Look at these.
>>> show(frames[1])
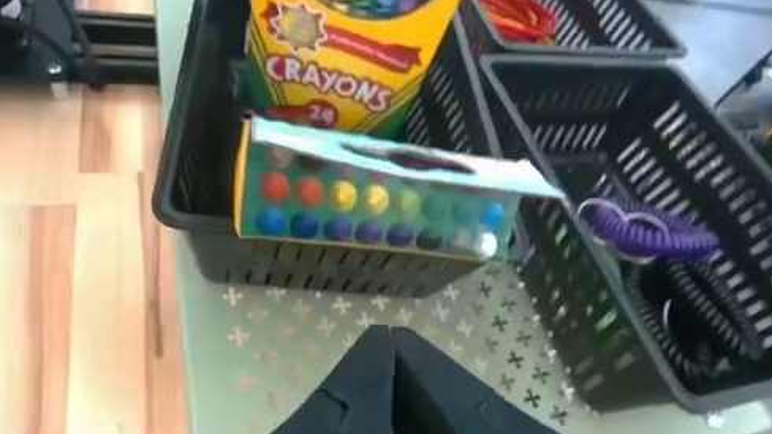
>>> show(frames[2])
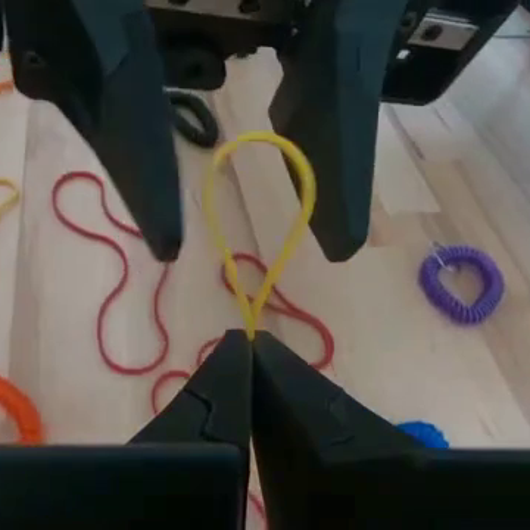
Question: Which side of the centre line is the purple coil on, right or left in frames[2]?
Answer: right

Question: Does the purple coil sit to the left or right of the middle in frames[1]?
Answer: right

